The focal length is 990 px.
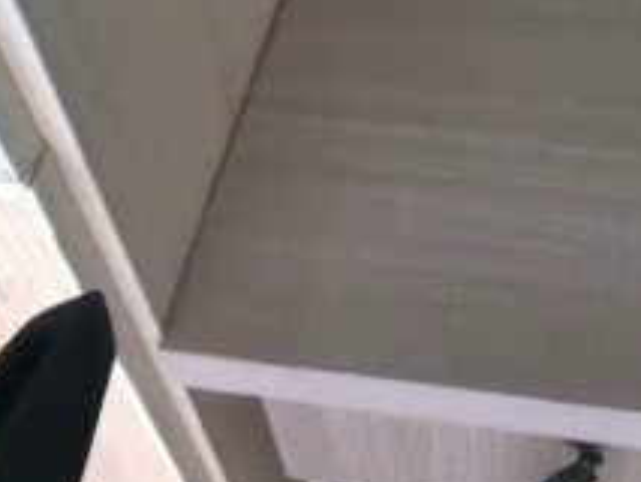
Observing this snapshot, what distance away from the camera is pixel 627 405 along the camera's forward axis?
34.2 centimetres

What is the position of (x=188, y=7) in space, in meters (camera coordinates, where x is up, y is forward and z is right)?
(0.083, 0.375, -0.047)

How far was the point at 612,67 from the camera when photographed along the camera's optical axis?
0.44m

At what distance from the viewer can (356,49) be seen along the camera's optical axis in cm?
46.6

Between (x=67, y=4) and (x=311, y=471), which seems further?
(x=311, y=471)

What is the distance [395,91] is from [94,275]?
0.581 ft

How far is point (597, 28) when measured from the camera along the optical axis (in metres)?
0.46

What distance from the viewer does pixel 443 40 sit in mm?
464

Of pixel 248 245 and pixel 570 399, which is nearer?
pixel 570 399

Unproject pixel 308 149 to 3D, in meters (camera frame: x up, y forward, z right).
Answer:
(0.038, 0.431, -0.004)

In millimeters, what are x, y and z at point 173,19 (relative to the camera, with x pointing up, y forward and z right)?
(76, 363, -51)

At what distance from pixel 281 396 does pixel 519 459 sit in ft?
0.35

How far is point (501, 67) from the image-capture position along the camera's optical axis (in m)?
0.45

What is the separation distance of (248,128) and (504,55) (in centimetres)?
12.0

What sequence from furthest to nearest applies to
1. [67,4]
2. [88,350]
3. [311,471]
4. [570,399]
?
[311,471] → [570,399] → [67,4] → [88,350]

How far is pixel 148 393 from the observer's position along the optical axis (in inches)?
15.20

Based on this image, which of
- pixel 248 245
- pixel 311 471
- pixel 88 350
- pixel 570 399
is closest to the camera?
pixel 88 350

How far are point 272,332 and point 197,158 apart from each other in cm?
7.7

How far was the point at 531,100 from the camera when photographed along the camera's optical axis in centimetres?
43.6

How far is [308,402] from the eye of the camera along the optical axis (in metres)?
0.38

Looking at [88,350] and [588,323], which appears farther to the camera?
[588,323]

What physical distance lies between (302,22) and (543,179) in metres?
0.14

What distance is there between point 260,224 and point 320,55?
9.9 cm
